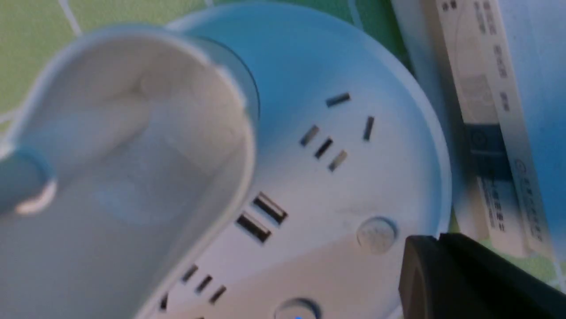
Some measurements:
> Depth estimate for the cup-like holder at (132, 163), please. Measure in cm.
Approx. 12.6 centimetres.
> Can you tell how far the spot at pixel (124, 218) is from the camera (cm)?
Approx. 13.0 centimetres.
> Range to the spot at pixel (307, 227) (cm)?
Approx. 13.3 centimetres.
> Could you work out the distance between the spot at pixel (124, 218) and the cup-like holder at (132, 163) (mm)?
Approx. 18 millimetres.
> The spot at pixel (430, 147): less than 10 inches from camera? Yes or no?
Yes.
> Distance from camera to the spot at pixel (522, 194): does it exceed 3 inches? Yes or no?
Yes.
